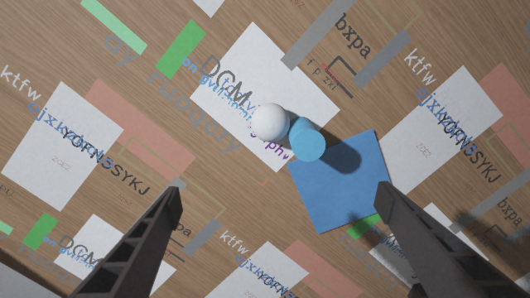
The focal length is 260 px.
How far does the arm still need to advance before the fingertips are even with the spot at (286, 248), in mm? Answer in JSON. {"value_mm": 125}
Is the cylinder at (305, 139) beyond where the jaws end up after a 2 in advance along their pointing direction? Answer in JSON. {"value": true}
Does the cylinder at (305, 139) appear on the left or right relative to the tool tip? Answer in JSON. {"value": "right"}
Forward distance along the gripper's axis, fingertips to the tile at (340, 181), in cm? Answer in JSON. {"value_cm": 13.3}
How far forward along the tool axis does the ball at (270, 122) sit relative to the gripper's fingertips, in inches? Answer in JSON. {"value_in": 4.4}
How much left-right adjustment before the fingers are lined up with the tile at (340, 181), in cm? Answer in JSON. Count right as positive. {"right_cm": 8.4}
